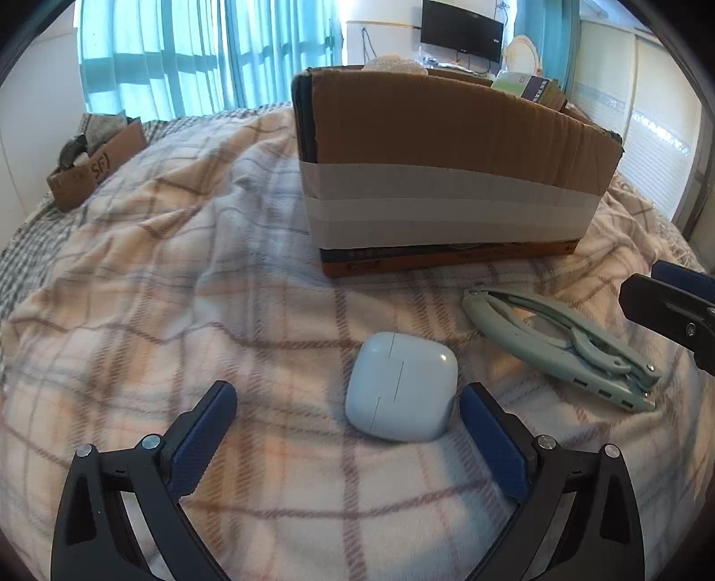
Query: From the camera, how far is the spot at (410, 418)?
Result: 10.7 centimetres.
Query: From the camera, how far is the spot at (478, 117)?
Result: 8.9 centimetres.
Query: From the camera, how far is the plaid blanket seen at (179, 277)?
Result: 16.7 centimetres.
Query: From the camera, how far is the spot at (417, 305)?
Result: 14.9 centimetres.
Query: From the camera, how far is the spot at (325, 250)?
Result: 14.6 centimetres.
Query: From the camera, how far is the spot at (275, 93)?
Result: 166.6 centimetres.
